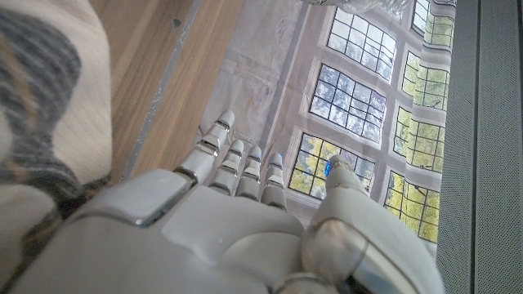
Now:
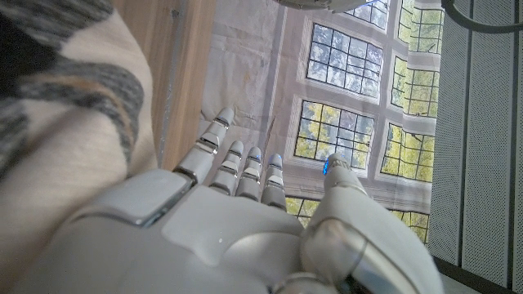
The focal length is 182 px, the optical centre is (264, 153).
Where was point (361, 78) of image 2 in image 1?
[363, 122]
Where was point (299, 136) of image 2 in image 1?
[295, 168]
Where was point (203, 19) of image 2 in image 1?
[215, 41]
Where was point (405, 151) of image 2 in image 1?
[407, 203]
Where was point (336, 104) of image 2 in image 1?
[336, 142]
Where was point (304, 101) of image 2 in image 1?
[304, 134]
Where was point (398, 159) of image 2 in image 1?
[399, 211]
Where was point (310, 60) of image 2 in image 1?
[314, 95]
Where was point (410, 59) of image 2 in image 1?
[415, 111]
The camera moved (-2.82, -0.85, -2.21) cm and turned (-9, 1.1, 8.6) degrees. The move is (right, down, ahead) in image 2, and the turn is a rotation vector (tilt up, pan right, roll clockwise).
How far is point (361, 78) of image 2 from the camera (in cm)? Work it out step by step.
Match in image 1: (363, 122)
Lens distortion: small, but non-square pixels can throw off triangulation
Depth ≈ 61.0 cm
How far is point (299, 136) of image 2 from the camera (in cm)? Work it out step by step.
Match in image 1: (295, 168)
Lens distortion: small
Corrected for the turn = (295, 168) rotated by (9, -1.1, -8.6) degrees = (291, 135)
Parallax in x = 291 - 299 = -8 px, too small to triangulate
Depth ≈ 55.6 cm
